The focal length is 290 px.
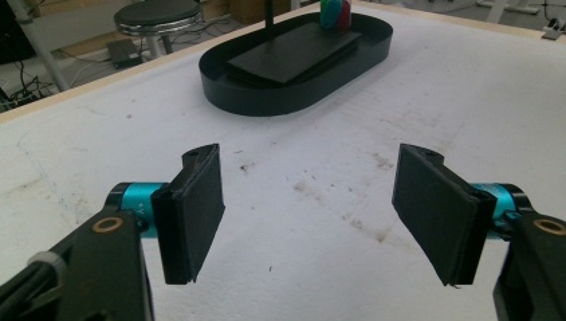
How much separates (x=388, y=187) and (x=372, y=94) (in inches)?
5.62

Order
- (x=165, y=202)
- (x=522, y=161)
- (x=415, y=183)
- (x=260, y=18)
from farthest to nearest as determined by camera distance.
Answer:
(x=260, y=18) > (x=522, y=161) > (x=415, y=183) > (x=165, y=202)

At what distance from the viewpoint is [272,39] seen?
1.331 feet

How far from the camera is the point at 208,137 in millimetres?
277

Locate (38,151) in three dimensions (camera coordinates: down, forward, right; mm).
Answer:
(-9, 270, -229)

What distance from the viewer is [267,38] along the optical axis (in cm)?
41.4

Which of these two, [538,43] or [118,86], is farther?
[538,43]

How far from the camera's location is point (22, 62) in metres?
1.770

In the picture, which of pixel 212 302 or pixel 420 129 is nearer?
pixel 212 302

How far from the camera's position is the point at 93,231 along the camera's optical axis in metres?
0.067

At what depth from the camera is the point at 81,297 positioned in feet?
0.162

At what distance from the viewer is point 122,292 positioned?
50 mm

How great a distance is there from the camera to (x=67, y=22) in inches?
56.45

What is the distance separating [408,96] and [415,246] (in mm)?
196

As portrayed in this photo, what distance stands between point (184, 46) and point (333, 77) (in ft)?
6.961

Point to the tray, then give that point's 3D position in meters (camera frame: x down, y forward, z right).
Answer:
(267, 106), at (-0.054, 0.292, -0.015)

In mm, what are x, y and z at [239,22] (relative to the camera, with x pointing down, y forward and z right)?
(-1204, 2532, -379)

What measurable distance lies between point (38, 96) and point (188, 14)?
1164 millimetres
